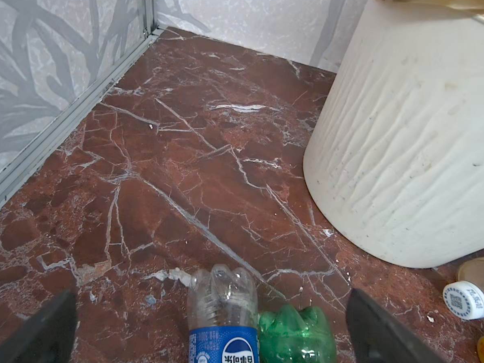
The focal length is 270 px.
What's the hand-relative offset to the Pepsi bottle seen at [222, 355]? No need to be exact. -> right by 0 inches, down by 5 inches and forward by 2 inches
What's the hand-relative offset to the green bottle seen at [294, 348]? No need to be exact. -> right by 3 inches, down by 5 inches and forward by 3 inches
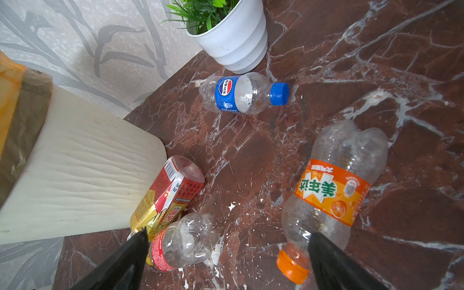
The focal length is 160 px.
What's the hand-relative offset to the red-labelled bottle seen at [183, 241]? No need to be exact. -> left by 2 inches, down by 4 inches and forward by 3 inches
